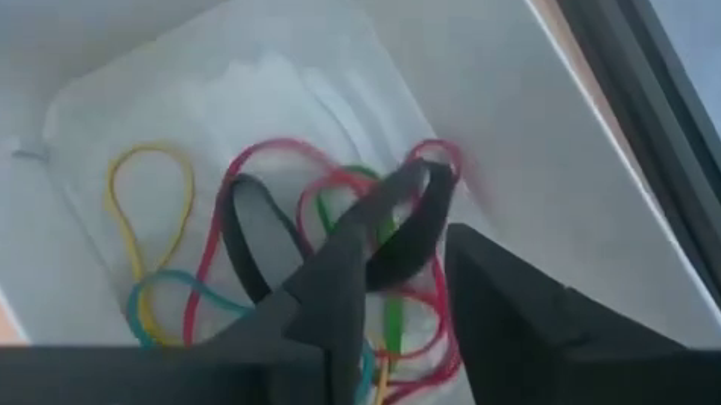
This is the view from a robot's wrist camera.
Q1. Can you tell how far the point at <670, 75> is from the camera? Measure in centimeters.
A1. The point at <670, 75> sits about 20.1 cm away.

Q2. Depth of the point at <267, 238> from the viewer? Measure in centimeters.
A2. Approximately 16.9 cm.

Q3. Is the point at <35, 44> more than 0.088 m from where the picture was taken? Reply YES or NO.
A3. YES

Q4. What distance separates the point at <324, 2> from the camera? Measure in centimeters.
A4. Maybe 17.6 cm.

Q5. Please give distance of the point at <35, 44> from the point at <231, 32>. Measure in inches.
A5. Close to 2.4 in.

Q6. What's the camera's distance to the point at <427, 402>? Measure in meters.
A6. The camera is 0.177 m from the point at <427, 402>.

